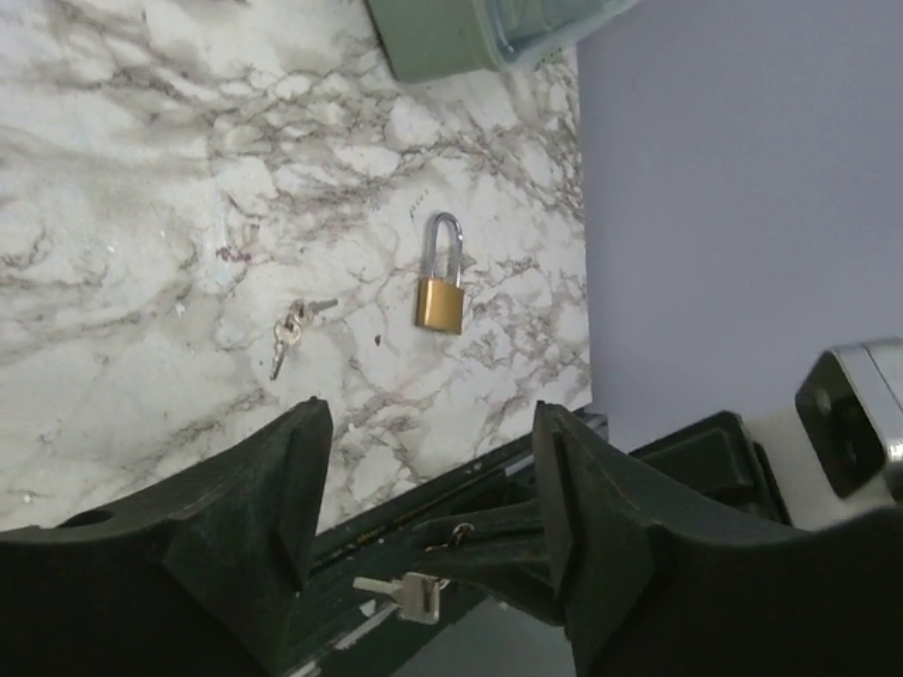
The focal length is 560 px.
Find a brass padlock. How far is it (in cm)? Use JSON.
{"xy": [440, 296], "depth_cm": 51.6}
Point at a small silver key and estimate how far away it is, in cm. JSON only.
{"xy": [415, 593], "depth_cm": 21.8}
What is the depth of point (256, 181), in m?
0.372
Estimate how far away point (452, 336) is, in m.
0.555
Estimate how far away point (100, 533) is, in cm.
6.2
